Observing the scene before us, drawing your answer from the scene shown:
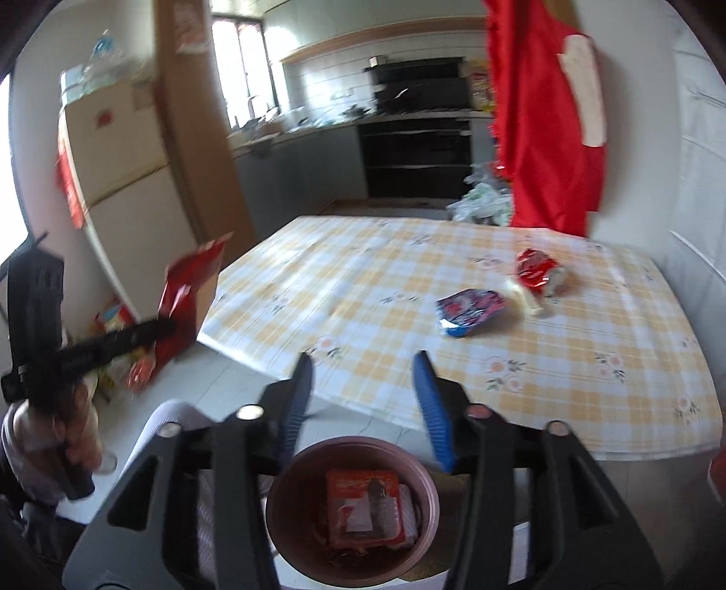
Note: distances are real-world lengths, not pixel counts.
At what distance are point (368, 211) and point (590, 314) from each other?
2.07 metres

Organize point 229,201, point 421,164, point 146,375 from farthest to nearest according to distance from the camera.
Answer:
1. point 421,164
2. point 229,201
3. point 146,375

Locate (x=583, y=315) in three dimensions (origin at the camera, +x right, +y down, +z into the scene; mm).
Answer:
(396, 44, 390)

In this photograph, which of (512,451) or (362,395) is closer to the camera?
(512,451)

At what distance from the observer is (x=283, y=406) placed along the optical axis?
0.09 m

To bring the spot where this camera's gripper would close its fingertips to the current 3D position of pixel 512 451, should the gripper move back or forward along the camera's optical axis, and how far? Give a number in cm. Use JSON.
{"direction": "back", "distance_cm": 6.8}

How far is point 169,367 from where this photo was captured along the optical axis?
113.5 centimetres

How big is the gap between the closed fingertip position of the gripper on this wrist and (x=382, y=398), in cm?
25.0

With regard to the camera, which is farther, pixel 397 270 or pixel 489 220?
pixel 489 220

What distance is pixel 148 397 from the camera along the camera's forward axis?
97.5 cm

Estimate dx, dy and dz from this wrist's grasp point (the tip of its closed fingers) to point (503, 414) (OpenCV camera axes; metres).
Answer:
(0.174, 0.119, 0.167)

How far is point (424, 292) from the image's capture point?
52.4 centimetres

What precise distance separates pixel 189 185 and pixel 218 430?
139.7 centimetres

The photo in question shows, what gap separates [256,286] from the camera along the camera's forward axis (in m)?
0.64

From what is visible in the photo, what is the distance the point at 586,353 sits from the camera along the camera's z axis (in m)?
0.33

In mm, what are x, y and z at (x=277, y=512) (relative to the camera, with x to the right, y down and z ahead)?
(-139, 354, 326)

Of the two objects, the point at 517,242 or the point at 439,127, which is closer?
the point at 517,242

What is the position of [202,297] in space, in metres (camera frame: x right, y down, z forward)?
(-0.130, 0.005, 0.198)

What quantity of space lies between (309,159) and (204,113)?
3.577 ft

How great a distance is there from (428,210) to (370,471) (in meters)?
2.04

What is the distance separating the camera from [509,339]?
390 millimetres

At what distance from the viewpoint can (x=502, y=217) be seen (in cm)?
119.8

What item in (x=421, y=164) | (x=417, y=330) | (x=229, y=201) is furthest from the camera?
(x=421, y=164)

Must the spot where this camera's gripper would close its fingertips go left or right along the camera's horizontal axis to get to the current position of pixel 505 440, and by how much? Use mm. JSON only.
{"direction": "right", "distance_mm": 40}

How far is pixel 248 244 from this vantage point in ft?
4.95

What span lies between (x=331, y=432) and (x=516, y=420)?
2.211ft

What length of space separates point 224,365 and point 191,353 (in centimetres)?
27.3
